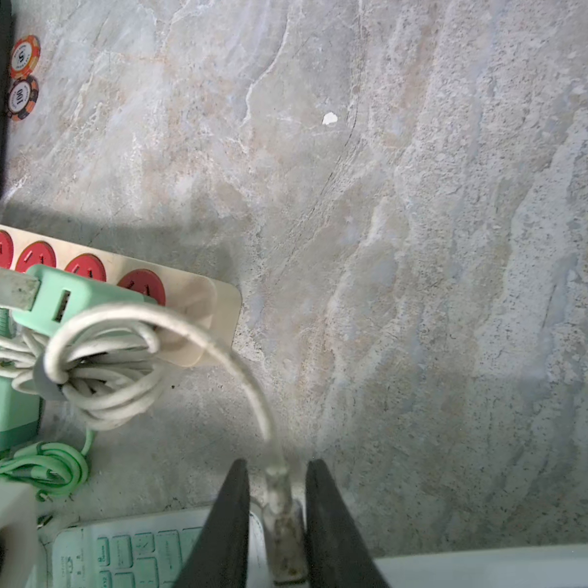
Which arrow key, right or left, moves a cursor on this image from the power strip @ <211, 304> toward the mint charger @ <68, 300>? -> left
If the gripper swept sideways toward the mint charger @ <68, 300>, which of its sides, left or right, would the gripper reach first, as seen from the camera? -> right
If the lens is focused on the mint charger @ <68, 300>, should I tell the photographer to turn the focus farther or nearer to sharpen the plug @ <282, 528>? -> nearer
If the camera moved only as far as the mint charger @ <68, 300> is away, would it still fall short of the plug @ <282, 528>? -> no
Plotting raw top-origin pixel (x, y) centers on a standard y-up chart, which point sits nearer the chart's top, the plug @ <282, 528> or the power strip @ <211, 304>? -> the plug
